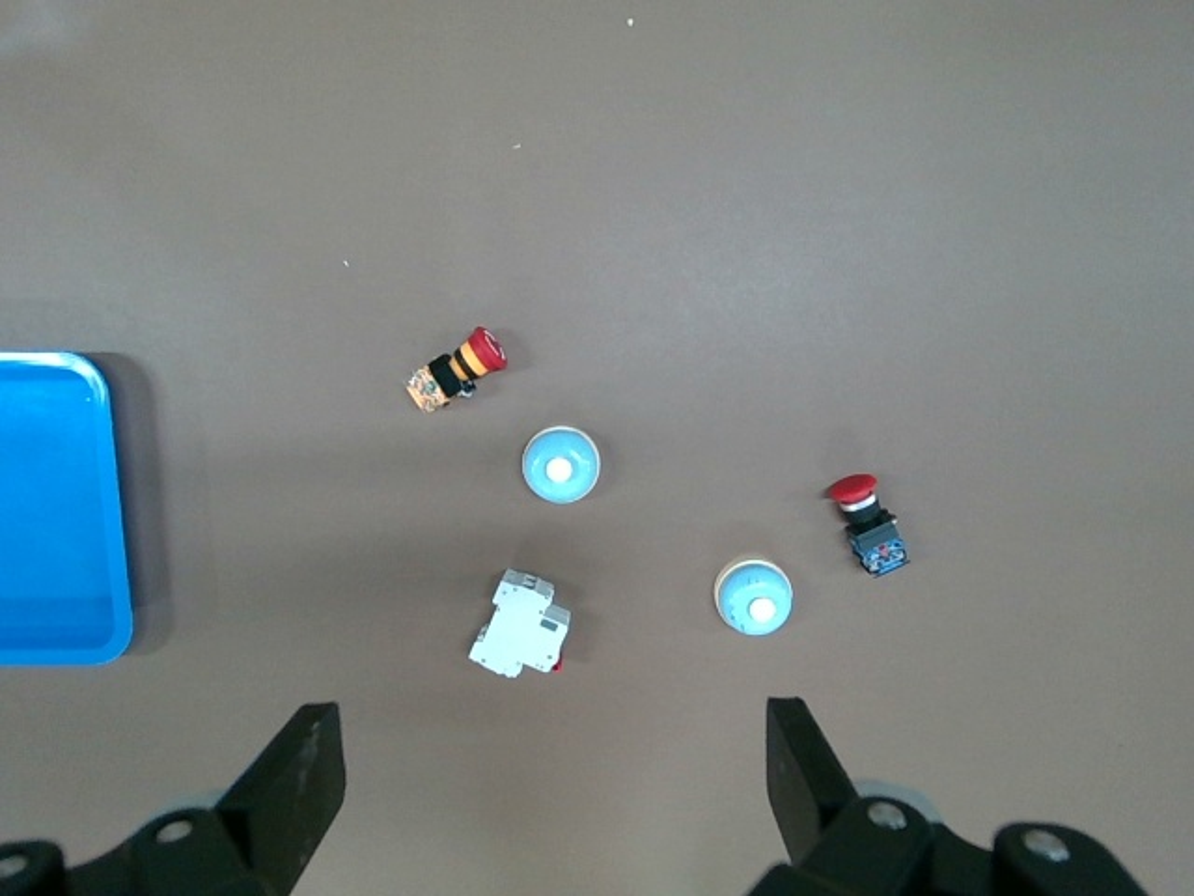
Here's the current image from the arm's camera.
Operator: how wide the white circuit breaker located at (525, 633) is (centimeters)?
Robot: 5.8 centimeters
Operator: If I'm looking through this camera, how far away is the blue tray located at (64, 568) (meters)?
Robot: 0.625 meters
